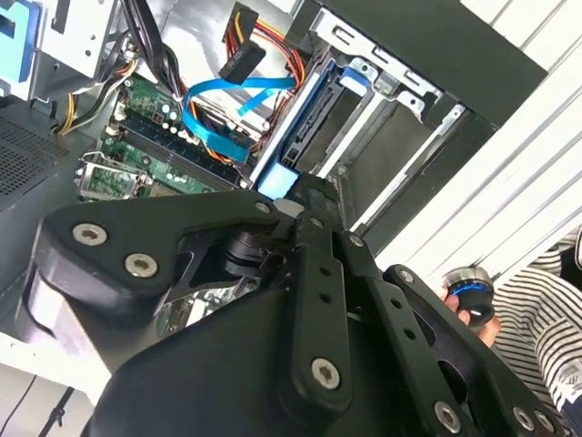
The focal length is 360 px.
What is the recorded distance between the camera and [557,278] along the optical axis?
70.8 cm

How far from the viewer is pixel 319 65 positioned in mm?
229

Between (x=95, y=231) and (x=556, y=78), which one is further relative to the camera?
(x=556, y=78)

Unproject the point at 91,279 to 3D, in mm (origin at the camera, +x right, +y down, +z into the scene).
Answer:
(-36, 11, 65)

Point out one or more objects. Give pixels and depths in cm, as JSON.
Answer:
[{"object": "striped sleeve", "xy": [536, 310], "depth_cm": 73.2}, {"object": "disk", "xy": [305, 127], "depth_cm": 23.5}, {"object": "blue-ringed knob", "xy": [470, 295], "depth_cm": 45.9}]

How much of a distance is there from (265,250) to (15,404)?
1.667m

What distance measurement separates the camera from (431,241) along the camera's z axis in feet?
1.521

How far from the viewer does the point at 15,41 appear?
19.8 centimetres

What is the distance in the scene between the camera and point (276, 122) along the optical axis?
298 mm

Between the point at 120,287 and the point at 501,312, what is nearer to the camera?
the point at 120,287

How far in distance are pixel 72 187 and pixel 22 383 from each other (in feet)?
4.591

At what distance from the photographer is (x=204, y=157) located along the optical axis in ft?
1.252

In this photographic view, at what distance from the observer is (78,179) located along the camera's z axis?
391 millimetres

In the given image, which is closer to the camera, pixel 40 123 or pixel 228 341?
pixel 228 341

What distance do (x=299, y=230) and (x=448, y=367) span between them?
0.190 feet

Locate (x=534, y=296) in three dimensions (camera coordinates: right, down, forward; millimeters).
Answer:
(503, 163, 733)

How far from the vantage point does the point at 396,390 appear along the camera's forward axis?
0.073 m

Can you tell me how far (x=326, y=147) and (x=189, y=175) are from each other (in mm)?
212
